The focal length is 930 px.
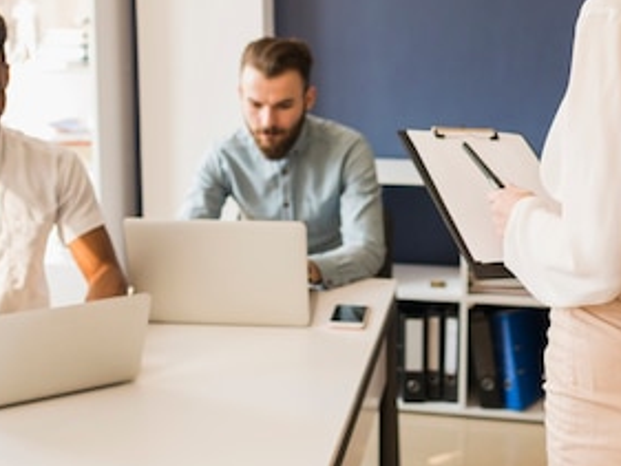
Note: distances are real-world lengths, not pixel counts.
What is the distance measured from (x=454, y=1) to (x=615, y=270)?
2426 millimetres

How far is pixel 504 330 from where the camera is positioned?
3.30 meters

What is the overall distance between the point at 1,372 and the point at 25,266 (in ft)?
2.06

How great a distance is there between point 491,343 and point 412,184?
0.63m

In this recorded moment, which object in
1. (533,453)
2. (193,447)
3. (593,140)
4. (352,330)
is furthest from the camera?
(533,453)

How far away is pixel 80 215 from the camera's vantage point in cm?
216

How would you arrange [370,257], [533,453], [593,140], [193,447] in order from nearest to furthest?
[593,140], [193,447], [370,257], [533,453]

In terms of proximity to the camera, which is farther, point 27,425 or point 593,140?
point 27,425

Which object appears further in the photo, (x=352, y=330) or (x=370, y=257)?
(x=370, y=257)

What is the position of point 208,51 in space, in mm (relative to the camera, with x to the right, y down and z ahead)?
(-377, -672, 3389)

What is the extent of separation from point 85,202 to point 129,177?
1.51m

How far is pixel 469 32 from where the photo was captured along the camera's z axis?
3443 millimetres

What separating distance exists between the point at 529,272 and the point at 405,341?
2046 mm

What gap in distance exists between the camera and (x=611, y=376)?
1.28 meters

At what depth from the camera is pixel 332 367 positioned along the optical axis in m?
1.77

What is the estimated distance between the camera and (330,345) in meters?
1.88

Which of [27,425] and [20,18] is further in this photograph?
[20,18]

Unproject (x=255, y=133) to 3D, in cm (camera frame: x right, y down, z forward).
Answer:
(-15, -28, 258)

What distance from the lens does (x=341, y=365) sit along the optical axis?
179 cm

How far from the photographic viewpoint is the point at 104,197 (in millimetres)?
3477

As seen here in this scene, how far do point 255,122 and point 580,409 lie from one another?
1460 millimetres

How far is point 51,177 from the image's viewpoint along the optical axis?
2152 mm

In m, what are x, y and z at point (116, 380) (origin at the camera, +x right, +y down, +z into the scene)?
(-0.35, 0.26, 1.69)
